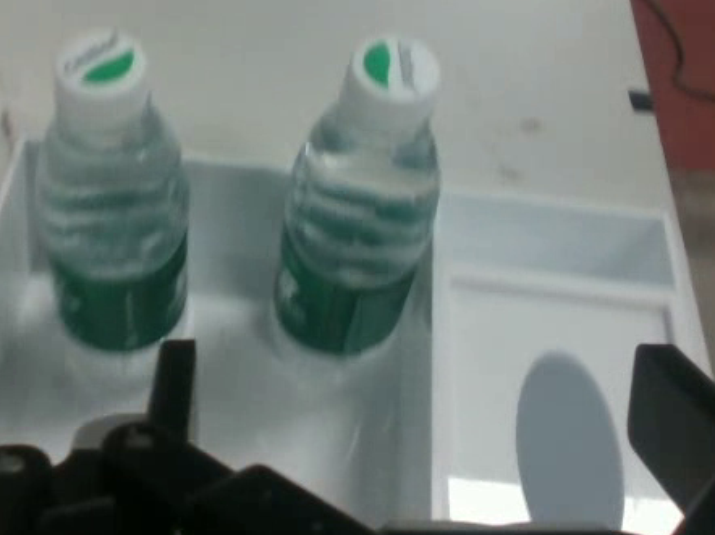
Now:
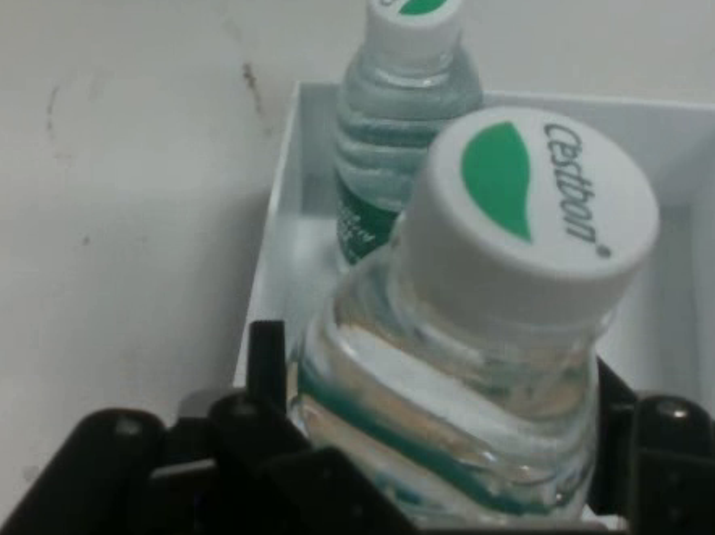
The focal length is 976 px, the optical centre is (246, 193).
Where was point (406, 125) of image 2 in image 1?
[100, 190]
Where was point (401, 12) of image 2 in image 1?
[85, 79]
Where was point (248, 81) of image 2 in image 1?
[4, 129]
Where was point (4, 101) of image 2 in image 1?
out of view
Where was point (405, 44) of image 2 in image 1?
[88, 112]
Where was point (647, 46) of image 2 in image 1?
hidden
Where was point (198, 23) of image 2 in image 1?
out of view
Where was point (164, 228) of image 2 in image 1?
out of view
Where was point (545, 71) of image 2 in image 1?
[298, 139]
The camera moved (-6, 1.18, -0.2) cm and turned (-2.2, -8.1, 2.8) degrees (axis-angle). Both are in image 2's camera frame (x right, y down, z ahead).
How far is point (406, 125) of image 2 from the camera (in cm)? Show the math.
Same point in image 1: (100, 190)
Lens distortion: small
Corrected for the turn = (100, 190) rotated by (2.2, 8.1, -2.8) degrees = (238, 156)
Parallax in x = 238 - 406 = -168 px
Pixels from centre = 238 - 246 = -8 px
Depth = (focal length · move right - pixels from centre · move ahead) / parallax = (976 · (-6) - (-8) · (-0.2)) / (-168) = (-5856 - 1.6) / (-168) = -5857.6 / (-168) = 34.9 cm
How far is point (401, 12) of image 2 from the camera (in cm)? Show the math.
Same point in image 1: (85, 79)
Lens distortion: small
Corrected for the turn = (85, 79) rotated by (2.2, 8.1, -2.8) degrees = (218, 47)
Parallax in x = 218 - 401 = -183 px
Pixels from centre = 218 - 246 = -28 px
Depth = (focal length · move right - pixels from centre · move ahead) / parallax = (976 · (-6) - (-28) · (-0.2)) / (-183) = (-5856 - 5.6) / (-183) = -5861.6 / (-183) = 32.0 cm
